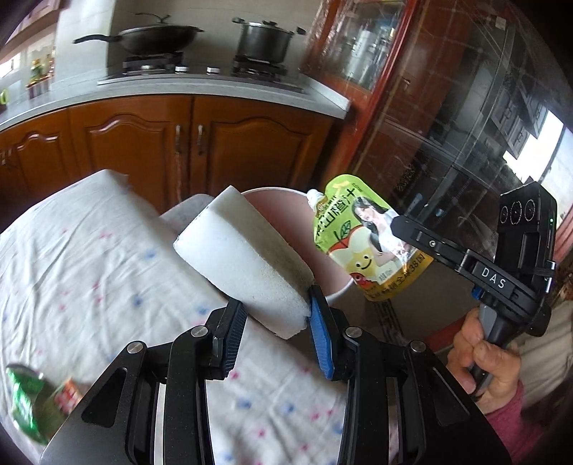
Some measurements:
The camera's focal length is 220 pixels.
1. Estimate how far the spot at [345, 234] lies from the spot at [354, 162] in the physical scene. Answer in cm.
56.7 cm.
2. Is the spot at [414, 377] or the spot at [294, 396] the nearer one?
The spot at [414, 377].
3. How much distance separates the camera from the spot at [354, 162]? Answer in cm.
65.3 cm.
4. Which sits further from the lens, the spot at [159, 162] or the spot at [345, 234]?
The spot at [159, 162].
5. How far is the spot at [159, 162] from the spot at [356, 254]? Answer in cm.
69.6 cm.
6. How far from the camera would you say the spot at [356, 254] is? Answer in cm.
16.7 cm.
7. Distance of the spot at [294, 396] relative to the spot at [414, 377]? Answer in cm.
16.4 cm.
